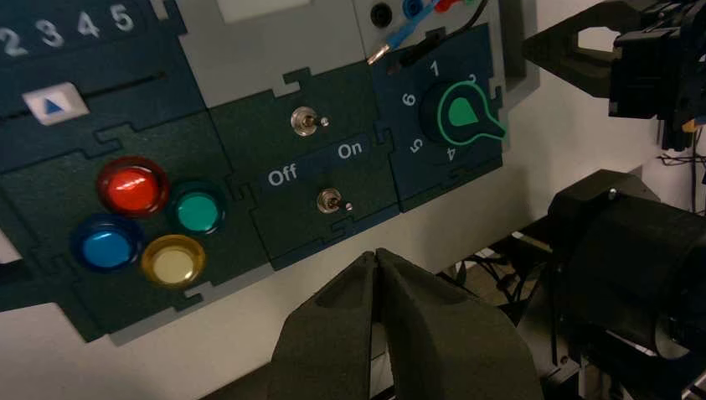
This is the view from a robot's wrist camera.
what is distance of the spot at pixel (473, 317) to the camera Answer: Around 81 mm
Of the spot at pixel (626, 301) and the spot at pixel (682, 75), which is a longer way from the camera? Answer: The spot at pixel (626, 301)
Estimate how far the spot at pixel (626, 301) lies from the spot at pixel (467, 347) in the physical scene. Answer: Around 300 mm
